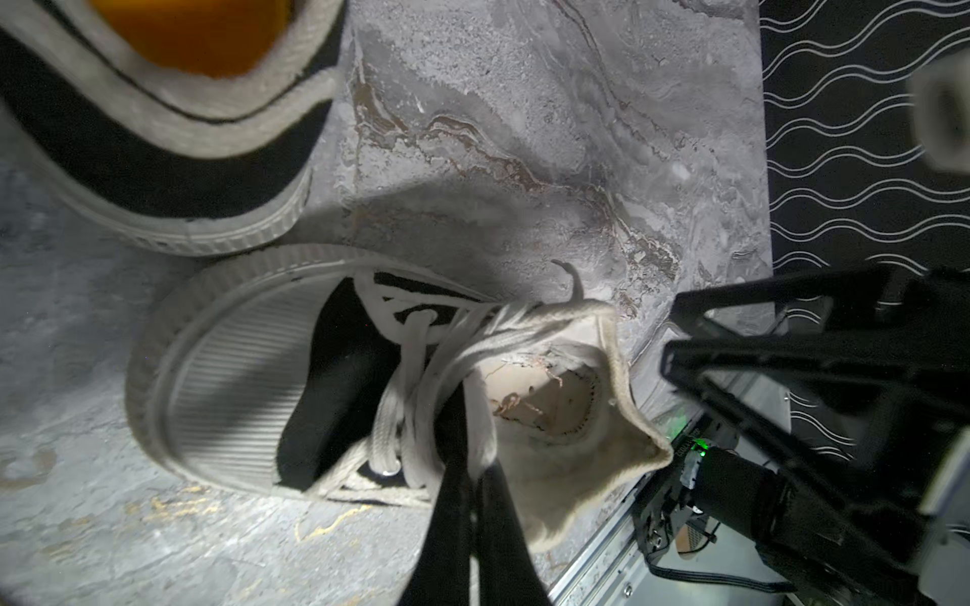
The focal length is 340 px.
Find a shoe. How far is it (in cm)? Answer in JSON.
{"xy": [304, 358], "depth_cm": 13.6}
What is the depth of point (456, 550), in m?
0.063
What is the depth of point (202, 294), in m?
0.128
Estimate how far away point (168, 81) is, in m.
0.071
